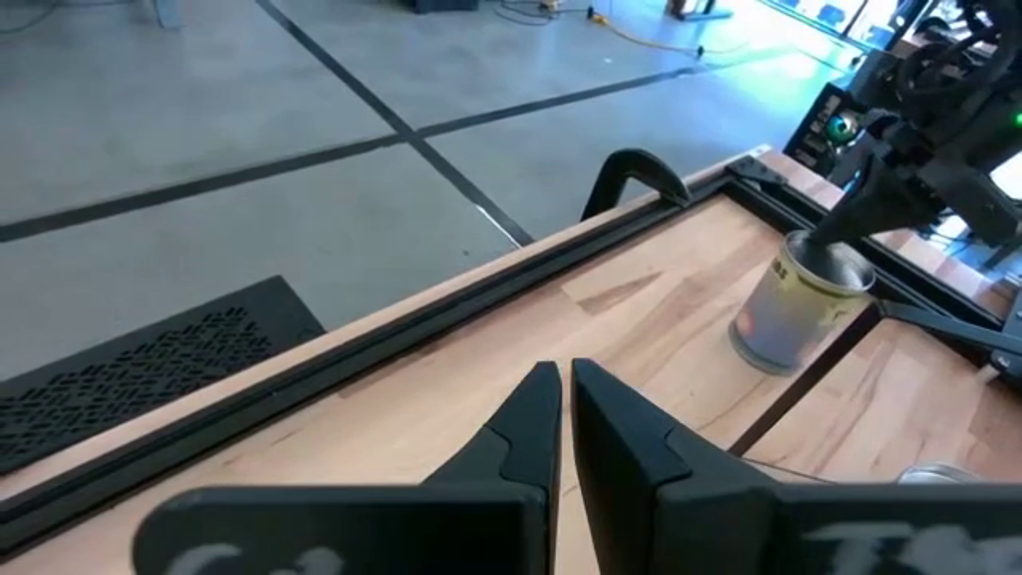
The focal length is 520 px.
From the viewpoint of someone looking out from the camera, is the black frame rail @ (69, 497) on their left or right? -> Left
Is it true or false that the black frame rail @ (69, 497) lies on the side of the grey can @ (818, 280) opposite the left? -> False
